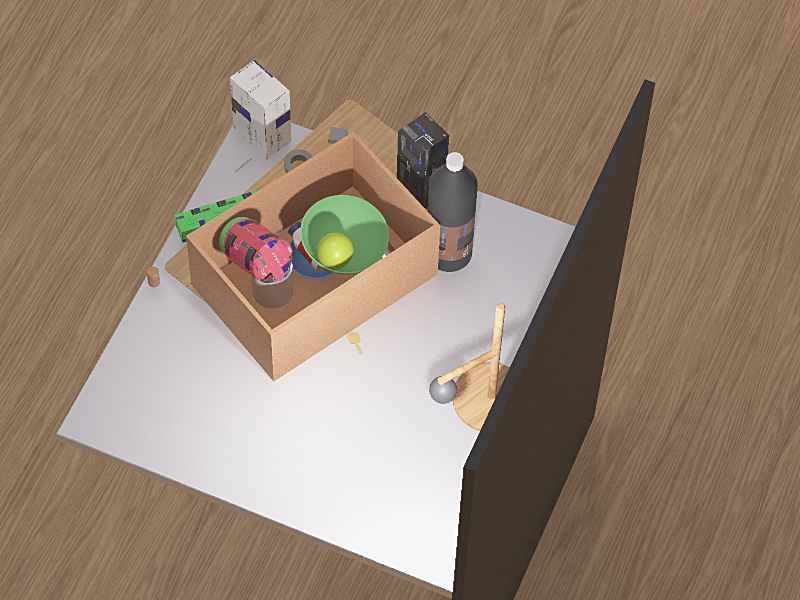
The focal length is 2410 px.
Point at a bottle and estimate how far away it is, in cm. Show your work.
Position in the image: (453, 211)
Endpoints: (428, 210), (475, 213)
Size in pixels = √((475 − 428)² + (213 − 210)²) = 47 px
Real size ≈ 8.5 cm
Distance = focal length × real size / size in pixels = 2410 × 8.5 / 47 = 435.9 cm
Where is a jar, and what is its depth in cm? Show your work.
Position in the image: (256, 249)
Endpoints: (224, 228), (287, 270)
Size in pixels = √((287 − 224)² + (270 − 228)²) = 76 px
Real size ≈ 13.9 cm
Distance = focal length × real size / size in pixels = 2410 × 13.9 / 76 = 440.8 cm
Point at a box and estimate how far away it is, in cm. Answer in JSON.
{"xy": [261, 109], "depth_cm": 451.0}
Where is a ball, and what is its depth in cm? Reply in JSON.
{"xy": [443, 391], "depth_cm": 416.5}
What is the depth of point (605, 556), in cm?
500.6
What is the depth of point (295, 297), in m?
4.477
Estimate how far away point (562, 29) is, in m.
5.707
